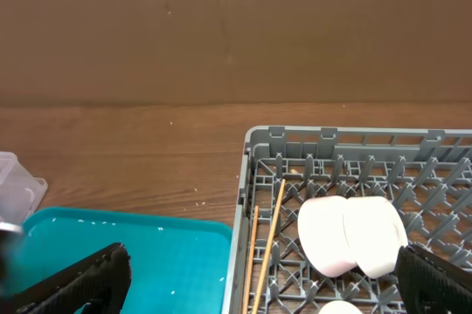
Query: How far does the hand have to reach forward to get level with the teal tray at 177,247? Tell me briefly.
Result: Approx. 31.1 centimetres.
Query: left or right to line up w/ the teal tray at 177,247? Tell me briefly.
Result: Easy: left.
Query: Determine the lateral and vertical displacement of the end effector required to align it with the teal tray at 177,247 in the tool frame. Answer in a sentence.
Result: You'd move 15.3 centimetres left and 28.0 centimetres down.
